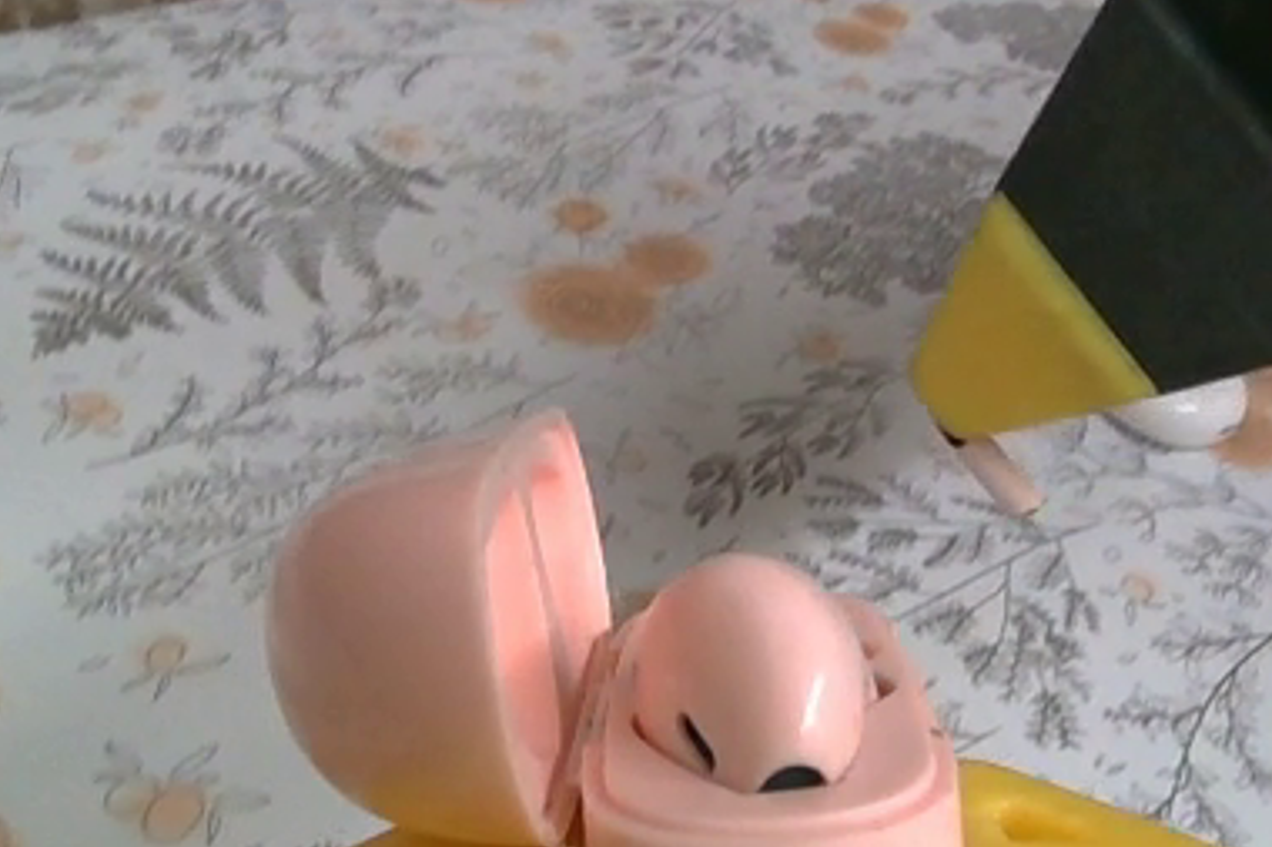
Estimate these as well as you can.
Prompt: Which side is the salmon-pink charging case located at (453, 667) on compared to the earbud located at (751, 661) in the image, right or left?
Response: Left.

Prompt: Quick check: is the earbud more than 1in wide?
Response: No.

